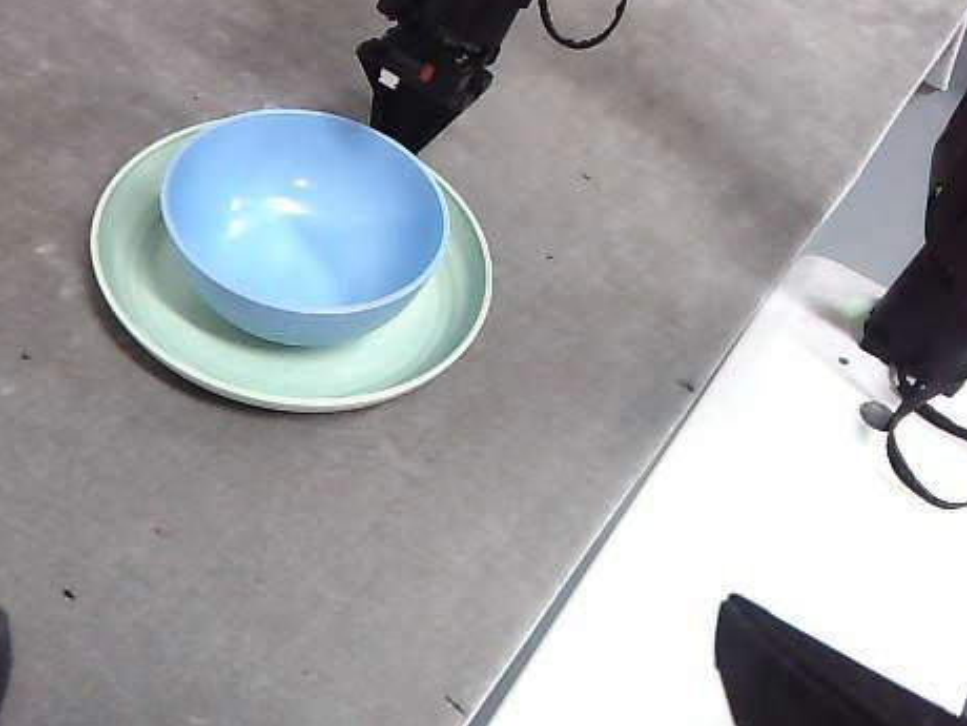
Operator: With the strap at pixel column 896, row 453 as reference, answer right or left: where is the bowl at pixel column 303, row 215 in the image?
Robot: Left.
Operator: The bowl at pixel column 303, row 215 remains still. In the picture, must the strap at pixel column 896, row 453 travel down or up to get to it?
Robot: Up.
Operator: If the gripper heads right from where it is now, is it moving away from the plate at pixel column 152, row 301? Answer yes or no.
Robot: Yes.
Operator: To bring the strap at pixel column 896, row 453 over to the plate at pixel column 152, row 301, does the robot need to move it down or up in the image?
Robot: Up.
